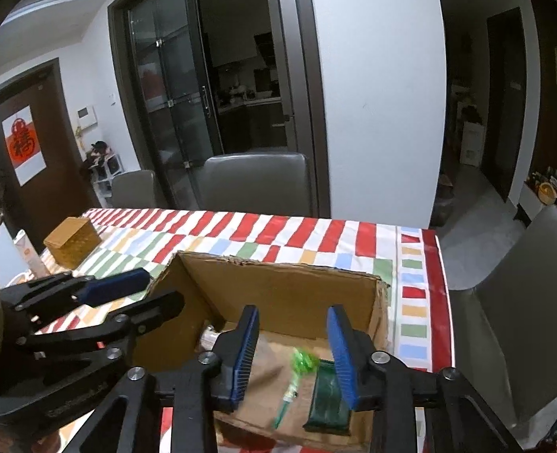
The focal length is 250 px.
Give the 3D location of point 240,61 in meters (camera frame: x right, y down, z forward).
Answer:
(-0.612, -2.547, 3.139)

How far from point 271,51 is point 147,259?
3486mm

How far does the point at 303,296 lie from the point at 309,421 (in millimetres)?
147

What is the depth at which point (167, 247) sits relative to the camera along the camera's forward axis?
0.566 meters

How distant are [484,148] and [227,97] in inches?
146.53

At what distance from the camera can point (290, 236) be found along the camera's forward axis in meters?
0.526

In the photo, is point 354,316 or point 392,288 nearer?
point 354,316

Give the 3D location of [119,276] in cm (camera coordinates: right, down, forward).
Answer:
(-11.2, 3.3, 14.4)

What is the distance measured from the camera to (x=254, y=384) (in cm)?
26.6

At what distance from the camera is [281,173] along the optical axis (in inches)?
26.92

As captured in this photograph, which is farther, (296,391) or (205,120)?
(205,120)

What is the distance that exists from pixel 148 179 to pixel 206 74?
0.906 metres

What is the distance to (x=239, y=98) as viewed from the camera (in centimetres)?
339.8

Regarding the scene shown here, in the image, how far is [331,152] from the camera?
1.224m

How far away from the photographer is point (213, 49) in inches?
115.26

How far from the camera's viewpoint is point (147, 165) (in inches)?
73.64

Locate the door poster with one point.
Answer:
[24, 144]

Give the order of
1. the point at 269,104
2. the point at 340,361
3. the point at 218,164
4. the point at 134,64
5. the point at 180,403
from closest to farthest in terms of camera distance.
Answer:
1. the point at 180,403
2. the point at 340,361
3. the point at 218,164
4. the point at 134,64
5. the point at 269,104
